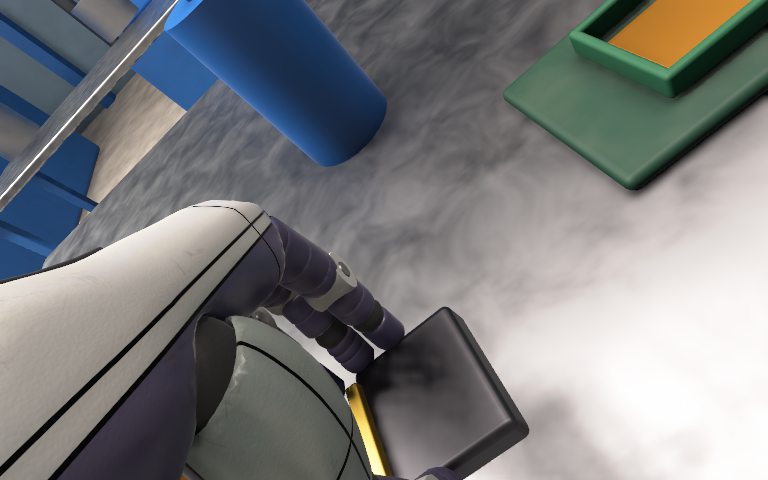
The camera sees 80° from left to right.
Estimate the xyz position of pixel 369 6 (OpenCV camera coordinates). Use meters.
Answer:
(-0.019, -0.309, 0.607)

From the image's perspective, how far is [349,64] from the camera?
16.43 inches

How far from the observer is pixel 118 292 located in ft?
0.223

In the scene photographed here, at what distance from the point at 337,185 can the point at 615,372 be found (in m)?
0.294

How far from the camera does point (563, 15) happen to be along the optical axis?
1.201 feet

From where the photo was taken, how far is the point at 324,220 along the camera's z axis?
42.3cm

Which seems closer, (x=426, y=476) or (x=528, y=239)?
(x=426, y=476)

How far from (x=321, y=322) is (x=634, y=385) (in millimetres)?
147

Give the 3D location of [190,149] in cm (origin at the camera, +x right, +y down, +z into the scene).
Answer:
(-31.9, -14.9, 75.5)

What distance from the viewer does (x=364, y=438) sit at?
6.55 inches

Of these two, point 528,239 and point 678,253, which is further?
point 528,239

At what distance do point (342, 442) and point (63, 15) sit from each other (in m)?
7.808

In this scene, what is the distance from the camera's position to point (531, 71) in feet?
1.108

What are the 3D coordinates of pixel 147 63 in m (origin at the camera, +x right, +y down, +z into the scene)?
(-1.776, -1.325, 3.439)

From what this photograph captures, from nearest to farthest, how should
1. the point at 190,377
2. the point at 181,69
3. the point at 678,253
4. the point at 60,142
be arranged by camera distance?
the point at 190,377 → the point at 678,253 → the point at 60,142 → the point at 181,69

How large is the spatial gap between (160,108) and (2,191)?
2.713 metres

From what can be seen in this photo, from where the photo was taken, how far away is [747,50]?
0.803 ft

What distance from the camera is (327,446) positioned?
8.3 cm

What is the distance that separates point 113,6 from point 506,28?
8.374 ft

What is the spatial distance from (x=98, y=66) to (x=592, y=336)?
9.631ft

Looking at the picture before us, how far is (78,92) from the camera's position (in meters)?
2.415

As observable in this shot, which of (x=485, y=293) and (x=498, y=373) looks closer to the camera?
(x=498, y=373)

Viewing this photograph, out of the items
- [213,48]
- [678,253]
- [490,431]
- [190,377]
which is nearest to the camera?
[190,377]
